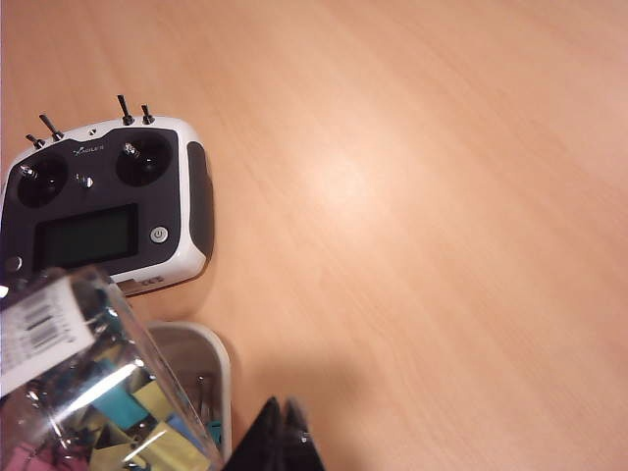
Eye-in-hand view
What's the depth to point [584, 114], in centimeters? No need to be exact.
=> 38 cm.
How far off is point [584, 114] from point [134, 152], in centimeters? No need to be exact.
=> 37 cm.
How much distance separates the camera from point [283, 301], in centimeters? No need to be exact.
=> 34 cm.
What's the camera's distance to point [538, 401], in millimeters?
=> 280 mm.
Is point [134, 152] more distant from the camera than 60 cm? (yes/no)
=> No.
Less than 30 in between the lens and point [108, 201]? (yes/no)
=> Yes.
